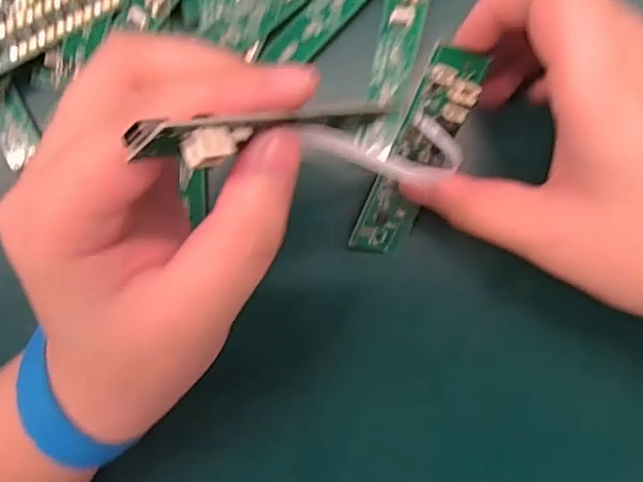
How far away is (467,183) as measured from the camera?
20.0 centimetres

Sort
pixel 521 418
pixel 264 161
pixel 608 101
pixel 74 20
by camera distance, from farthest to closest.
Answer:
pixel 521 418, pixel 74 20, pixel 608 101, pixel 264 161

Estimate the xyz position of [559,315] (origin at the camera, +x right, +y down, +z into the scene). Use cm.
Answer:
(10.0, 3.1, 25.6)

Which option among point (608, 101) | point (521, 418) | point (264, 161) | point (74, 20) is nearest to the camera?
point (264, 161)

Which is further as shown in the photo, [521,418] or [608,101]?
[521,418]

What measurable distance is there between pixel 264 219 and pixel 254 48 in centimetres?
12.7

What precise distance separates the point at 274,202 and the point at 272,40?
126 millimetres

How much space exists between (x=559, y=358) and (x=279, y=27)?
18.3cm

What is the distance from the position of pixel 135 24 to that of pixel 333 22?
0.271 ft

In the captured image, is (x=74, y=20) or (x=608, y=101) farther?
(x=74, y=20)

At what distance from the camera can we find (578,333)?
0.26 meters

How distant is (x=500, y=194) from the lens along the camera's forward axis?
0.637ft

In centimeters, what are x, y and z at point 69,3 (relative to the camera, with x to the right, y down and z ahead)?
(-10.5, -9.9, 23.3)

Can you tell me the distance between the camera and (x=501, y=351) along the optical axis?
26.0cm

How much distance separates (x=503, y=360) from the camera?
260mm

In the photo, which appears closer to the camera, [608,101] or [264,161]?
[264,161]

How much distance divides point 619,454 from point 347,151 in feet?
0.61

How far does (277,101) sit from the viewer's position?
0.417 ft

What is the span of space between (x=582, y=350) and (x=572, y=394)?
1.9 centimetres

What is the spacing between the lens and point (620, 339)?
0.825 feet

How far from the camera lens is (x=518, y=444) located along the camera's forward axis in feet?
0.84

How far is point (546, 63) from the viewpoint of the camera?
0.558ft

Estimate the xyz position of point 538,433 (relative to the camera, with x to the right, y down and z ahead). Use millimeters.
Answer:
(92, 82, 257)
